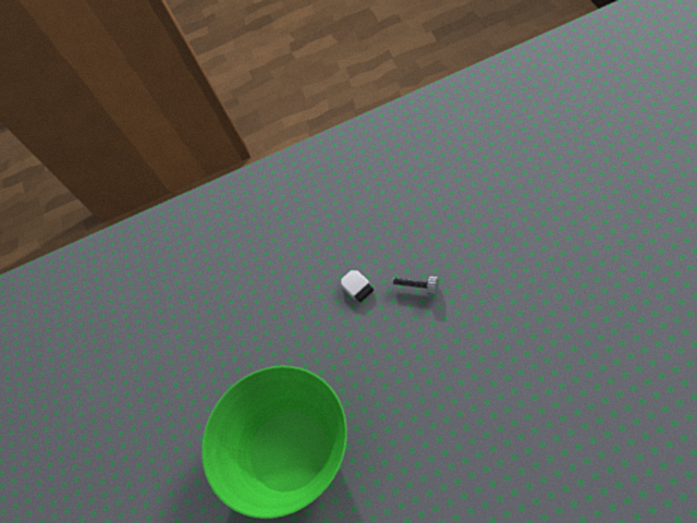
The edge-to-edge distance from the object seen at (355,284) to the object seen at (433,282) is 2 cm.
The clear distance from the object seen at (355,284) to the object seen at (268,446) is 11 cm.
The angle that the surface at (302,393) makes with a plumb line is 33°.
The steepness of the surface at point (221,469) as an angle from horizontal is 58°.
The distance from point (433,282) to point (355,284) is 8 cm.
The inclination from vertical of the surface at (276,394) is 33°.
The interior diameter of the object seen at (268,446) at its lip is 13 cm.
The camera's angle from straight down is 33°.
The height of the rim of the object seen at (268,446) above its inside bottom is 5 cm.
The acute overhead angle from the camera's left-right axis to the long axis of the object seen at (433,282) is 15°.
